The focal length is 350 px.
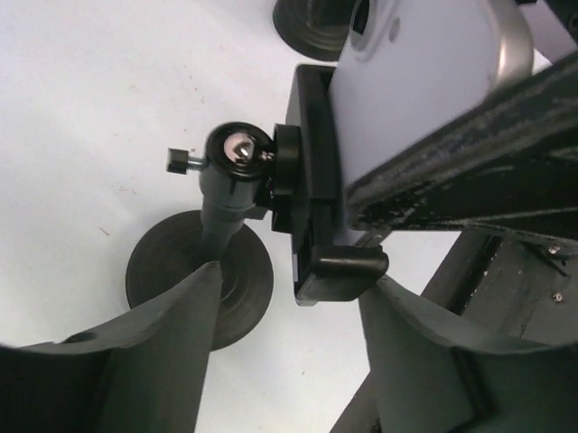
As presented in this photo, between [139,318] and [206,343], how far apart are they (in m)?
0.043

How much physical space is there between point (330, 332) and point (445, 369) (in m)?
0.246

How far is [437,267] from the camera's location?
35.1 cm

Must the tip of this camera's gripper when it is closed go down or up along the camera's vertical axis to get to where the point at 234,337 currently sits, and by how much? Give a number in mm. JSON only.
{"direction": "down", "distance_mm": 74}

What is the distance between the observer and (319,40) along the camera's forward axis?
1.329 feet

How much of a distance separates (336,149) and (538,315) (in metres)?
0.348

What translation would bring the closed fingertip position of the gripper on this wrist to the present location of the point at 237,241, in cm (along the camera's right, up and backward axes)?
(-4.3, 0.0, -14.4)

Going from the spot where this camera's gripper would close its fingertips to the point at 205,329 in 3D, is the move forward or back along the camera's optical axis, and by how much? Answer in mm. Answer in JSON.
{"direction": "back", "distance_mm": 28}

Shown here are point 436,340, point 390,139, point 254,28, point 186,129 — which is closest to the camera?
point 436,340

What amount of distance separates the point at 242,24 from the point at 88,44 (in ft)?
0.537

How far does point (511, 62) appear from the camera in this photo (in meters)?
0.059

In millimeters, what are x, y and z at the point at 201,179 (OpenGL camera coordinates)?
(-37, 16, -146)

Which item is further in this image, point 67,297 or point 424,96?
point 67,297

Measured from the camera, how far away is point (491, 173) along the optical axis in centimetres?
7.0

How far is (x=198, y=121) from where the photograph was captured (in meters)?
0.341

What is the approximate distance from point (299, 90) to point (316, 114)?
0.015 metres

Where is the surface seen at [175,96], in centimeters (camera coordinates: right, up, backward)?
(-11.4, 12.1, -34.4)

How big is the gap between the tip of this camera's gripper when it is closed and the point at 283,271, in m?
0.161

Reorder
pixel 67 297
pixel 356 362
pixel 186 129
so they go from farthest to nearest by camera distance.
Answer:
pixel 186 129 → pixel 356 362 → pixel 67 297

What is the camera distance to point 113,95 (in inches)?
12.89

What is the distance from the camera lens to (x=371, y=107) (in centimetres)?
10.1

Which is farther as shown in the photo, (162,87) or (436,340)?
(162,87)

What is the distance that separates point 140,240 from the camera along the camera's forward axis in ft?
0.915

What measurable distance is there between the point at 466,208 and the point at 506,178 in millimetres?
10

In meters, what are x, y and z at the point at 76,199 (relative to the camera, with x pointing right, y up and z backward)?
(-0.175, 0.016, -0.284)

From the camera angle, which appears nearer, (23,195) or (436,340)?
(436,340)

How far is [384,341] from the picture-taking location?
10.5cm
